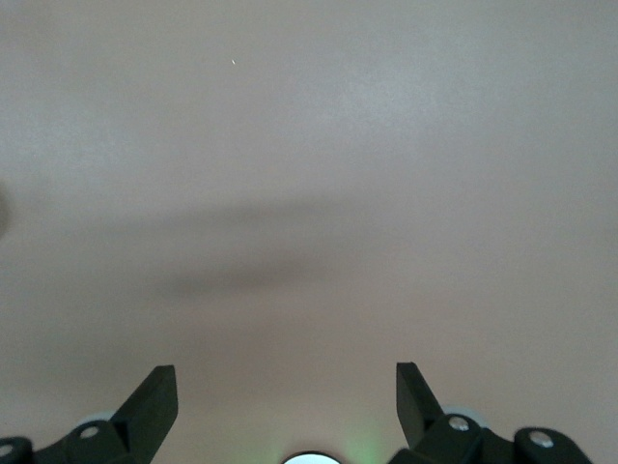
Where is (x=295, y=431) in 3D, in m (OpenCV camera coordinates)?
(-0.028, 0.360, 0.676)

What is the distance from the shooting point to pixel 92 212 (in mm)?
608

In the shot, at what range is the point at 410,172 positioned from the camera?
0.565m

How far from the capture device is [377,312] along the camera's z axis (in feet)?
2.025

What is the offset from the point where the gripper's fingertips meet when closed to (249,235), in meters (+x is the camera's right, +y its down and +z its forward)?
(-0.088, -0.057, 0.437)

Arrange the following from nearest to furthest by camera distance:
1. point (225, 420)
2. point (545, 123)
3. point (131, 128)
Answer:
point (545, 123) < point (131, 128) < point (225, 420)

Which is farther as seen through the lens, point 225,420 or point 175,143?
point 225,420

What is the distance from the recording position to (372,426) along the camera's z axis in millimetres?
665

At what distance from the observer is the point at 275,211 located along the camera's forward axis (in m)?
0.589

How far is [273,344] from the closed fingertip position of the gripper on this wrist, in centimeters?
49.7

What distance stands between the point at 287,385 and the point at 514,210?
47.3 cm

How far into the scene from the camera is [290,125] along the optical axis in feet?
1.832

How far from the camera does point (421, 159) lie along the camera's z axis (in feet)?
1.838

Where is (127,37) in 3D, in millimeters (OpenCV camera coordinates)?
(-271, -290, 547)

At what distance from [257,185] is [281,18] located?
0.788ft

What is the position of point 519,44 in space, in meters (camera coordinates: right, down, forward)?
(0.293, -0.265, 0.519)

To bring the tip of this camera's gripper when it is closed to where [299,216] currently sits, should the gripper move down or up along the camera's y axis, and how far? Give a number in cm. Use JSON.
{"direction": "up", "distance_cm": 8.7}

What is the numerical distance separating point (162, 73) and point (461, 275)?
555 mm

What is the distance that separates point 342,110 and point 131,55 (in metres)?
0.324

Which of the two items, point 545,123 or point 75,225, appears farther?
point 75,225

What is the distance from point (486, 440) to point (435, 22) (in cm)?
56.2

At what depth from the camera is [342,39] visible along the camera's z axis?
0.530 meters

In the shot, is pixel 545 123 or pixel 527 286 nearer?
pixel 545 123

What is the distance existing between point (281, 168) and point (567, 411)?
635mm

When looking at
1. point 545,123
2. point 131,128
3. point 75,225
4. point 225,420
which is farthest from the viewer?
point 225,420

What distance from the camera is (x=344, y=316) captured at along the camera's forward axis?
622 millimetres

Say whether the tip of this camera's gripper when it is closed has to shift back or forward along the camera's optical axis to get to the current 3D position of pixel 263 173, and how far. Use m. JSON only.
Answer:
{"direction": "forward", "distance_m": 0.413}
